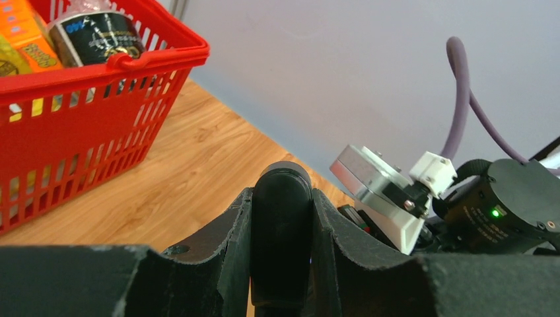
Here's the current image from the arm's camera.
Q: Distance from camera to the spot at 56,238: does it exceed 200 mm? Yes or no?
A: yes
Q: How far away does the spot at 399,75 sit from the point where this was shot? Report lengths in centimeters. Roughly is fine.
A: The distance from the camera to the spot at 399,75 is 64 cm.
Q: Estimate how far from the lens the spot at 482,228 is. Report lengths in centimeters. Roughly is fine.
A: From the viewpoint of this photo, the spot at 482,228 is 20 cm away.
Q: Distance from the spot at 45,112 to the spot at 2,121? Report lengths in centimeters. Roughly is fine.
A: From the spot at 2,121 to the spot at 45,112 it is 3 cm.
